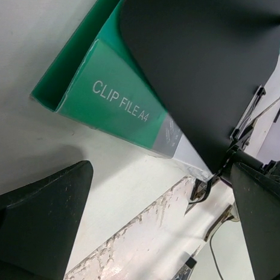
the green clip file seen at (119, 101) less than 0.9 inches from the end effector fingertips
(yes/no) no
